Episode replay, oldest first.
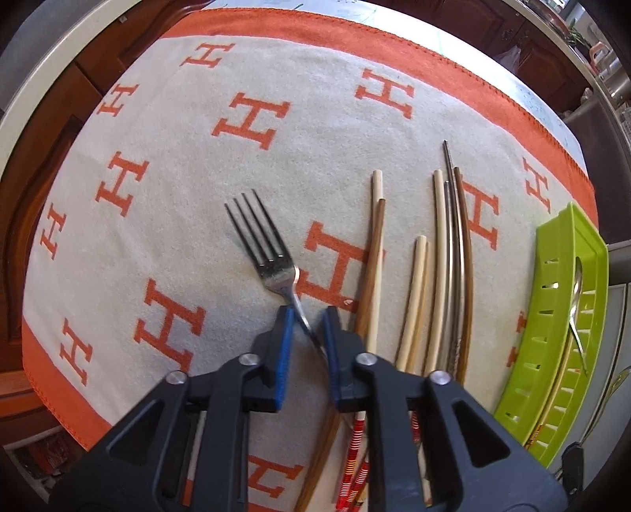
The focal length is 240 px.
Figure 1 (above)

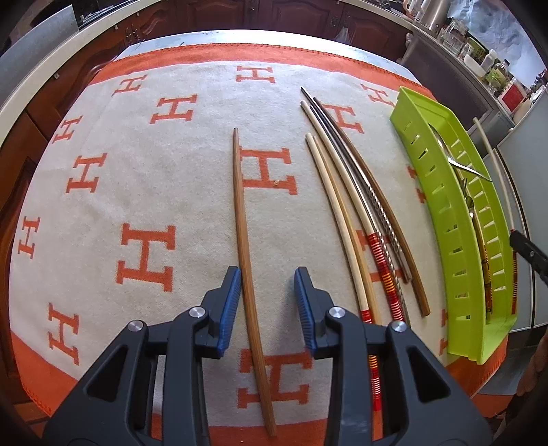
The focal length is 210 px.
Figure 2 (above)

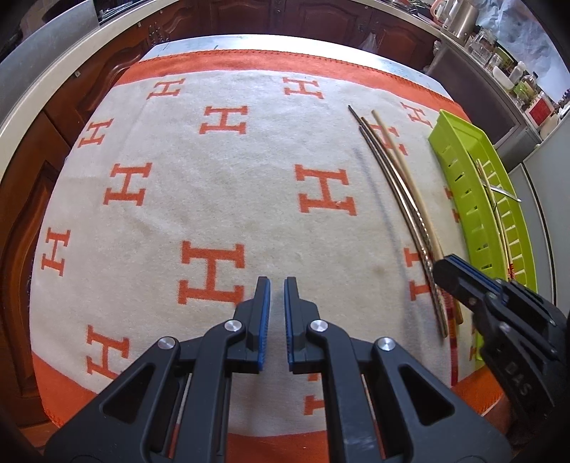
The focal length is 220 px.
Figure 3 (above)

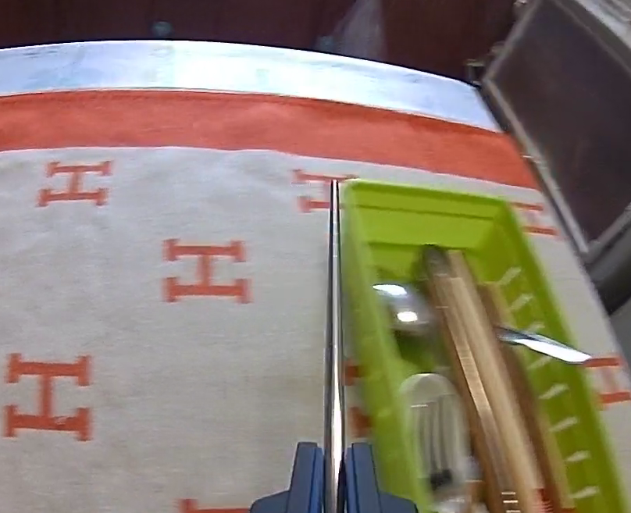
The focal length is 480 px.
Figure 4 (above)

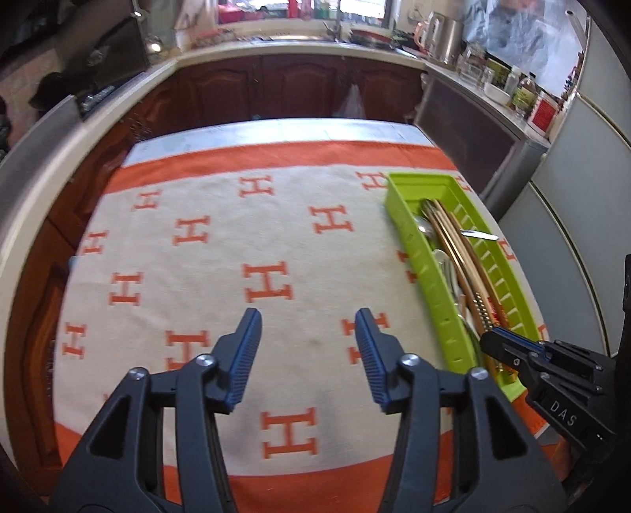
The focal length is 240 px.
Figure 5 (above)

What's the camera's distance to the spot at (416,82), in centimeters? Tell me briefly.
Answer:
The spot at (416,82) sits 85.7 centimetres from the camera.
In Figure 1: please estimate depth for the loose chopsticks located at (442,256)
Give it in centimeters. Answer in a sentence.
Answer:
The estimated depth of the loose chopsticks located at (442,256) from the camera is 13.3 centimetres.
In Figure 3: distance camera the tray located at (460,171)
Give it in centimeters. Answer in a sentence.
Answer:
The camera sees the tray located at (460,171) at a depth of 17.6 centimetres.
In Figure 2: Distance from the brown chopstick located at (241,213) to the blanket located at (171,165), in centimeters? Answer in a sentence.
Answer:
The blanket located at (171,165) and the brown chopstick located at (241,213) are 7.3 centimetres apart.
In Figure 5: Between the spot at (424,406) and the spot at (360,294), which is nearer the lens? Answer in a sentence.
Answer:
Depth-wise, of the spot at (360,294) and the spot at (424,406), the nearer is the spot at (424,406).
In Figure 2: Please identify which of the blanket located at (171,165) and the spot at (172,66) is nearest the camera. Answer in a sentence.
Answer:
Weighing the blanket located at (171,165) against the spot at (172,66) for camera distance, the nearer is the blanket located at (171,165).
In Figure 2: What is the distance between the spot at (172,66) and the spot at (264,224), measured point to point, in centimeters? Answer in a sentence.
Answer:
The segment joining the spot at (172,66) and the spot at (264,224) has a length of 26.3 centimetres.
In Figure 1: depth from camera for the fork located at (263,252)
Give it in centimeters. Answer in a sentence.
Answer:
From the lens, the fork located at (263,252) is about 13.3 centimetres away.
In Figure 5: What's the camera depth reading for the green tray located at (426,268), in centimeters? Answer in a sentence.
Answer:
The photo places the green tray located at (426,268) at a depth of 23.0 centimetres.
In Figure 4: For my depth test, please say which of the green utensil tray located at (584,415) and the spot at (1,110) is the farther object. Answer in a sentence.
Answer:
Of the green utensil tray located at (584,415) and the spot at (1,110), the one farther from the camera is the spot at (1,110).
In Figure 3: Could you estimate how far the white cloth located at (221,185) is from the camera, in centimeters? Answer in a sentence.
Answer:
From the lens, the white cloth located at (221,185) is about 16.7 centimetres away.
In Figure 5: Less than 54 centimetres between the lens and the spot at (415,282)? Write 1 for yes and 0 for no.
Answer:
1
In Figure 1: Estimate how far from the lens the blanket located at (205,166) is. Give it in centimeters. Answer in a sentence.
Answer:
The distance from the camera to the blanket located at (205,166) is 14.3 centimetres.
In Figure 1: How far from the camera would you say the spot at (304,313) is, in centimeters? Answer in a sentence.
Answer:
The distance between the lens and the spot at (304,313) is 12.9 centimetres.
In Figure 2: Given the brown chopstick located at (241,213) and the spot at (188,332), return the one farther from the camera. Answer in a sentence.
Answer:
Of the brown chopstick located at (241,213) and the spot at (188,332), the more remote from the camera is the brown chopstick located at (241,213).
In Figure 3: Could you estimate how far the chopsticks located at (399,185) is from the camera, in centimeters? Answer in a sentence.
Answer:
Looking through the camera, the chopsticks located at (399,185) are about 18.4 centimetres away.
